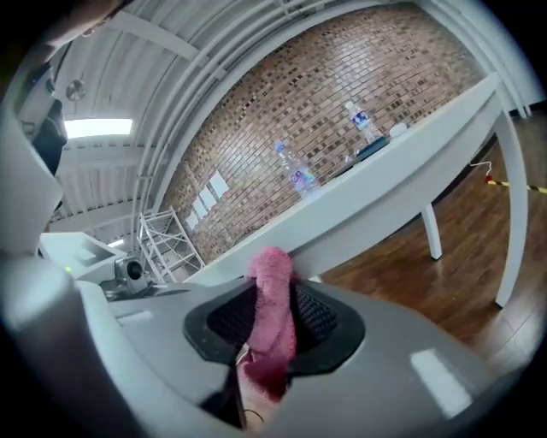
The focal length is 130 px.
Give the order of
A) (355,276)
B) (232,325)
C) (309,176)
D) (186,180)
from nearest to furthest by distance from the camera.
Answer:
(232,325), (309,176), (355,276), (186,180)

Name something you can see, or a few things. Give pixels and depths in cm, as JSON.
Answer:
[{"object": "fluffy pink cloth", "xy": [274, 278], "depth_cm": 9.3}]

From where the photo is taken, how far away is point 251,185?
1401 mm

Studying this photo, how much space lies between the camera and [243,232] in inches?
62.89

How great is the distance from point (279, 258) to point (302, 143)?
1259mm

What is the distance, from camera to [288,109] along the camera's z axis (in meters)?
1.06

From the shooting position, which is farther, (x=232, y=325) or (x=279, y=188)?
(x=279, y=188)

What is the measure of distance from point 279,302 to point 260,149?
4.645 ft

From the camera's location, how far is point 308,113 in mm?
1013

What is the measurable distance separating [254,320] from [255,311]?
0.01 m

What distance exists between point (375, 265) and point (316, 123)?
1331mm

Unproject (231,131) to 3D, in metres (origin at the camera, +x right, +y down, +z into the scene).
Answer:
(-0.537, -1.000, 1.339)

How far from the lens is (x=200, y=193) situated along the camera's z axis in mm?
1738

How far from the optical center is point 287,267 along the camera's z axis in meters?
0.10

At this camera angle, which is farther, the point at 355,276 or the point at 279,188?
the point at 279,188

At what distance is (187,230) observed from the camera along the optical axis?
82.11 inches

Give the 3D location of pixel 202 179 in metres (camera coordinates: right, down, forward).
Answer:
(-1.059, -0.513, 1.666)

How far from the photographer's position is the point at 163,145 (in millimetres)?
1477
